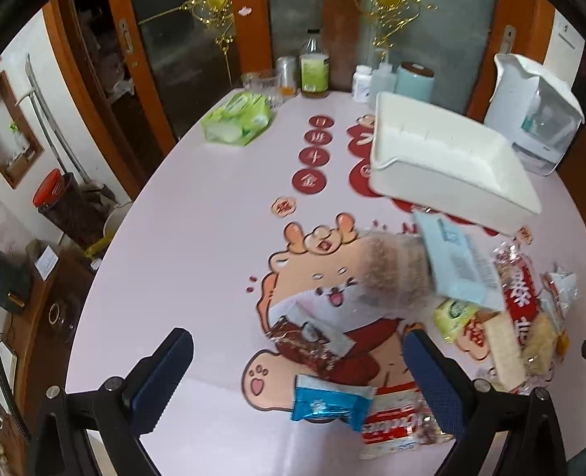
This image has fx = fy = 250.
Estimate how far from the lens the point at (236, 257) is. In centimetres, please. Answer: 32.6 centimetres
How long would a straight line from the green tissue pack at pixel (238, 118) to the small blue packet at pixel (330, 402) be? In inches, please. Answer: 19.7 inches
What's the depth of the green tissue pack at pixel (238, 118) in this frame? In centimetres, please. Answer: 46.2 centimetres
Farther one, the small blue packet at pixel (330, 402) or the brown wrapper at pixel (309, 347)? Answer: the brown wrapper
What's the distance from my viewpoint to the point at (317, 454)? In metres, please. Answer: 0.187 metres
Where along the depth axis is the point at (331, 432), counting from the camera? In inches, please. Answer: 7.9 inches
